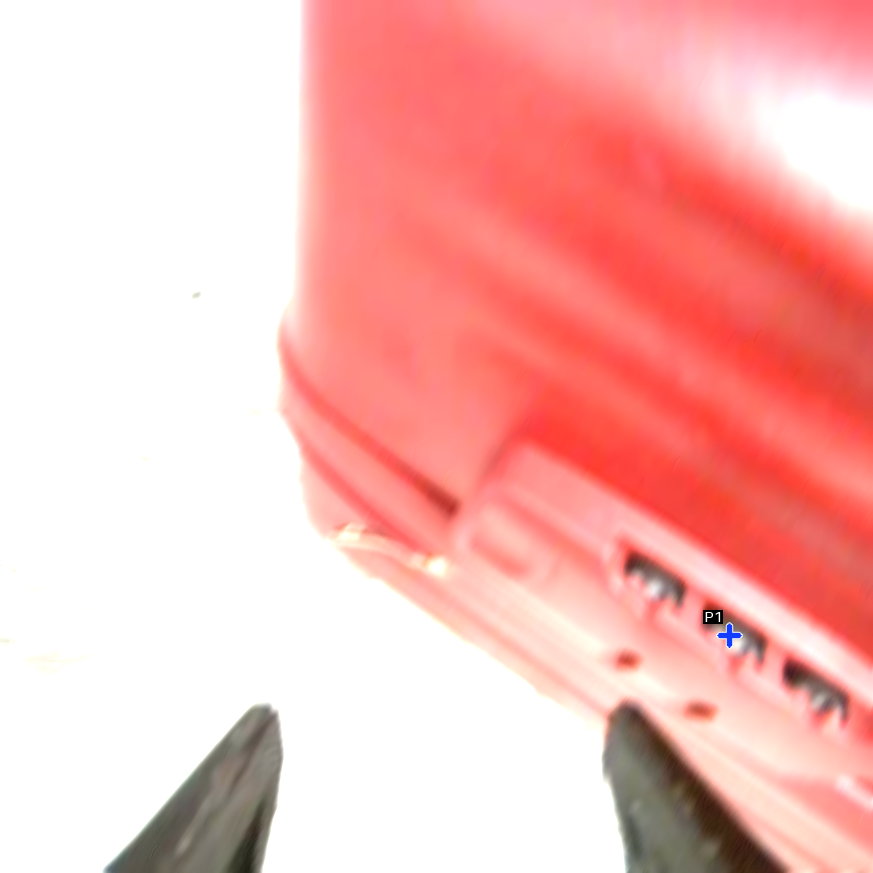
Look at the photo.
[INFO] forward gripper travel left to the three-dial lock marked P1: 2.1 centimetres
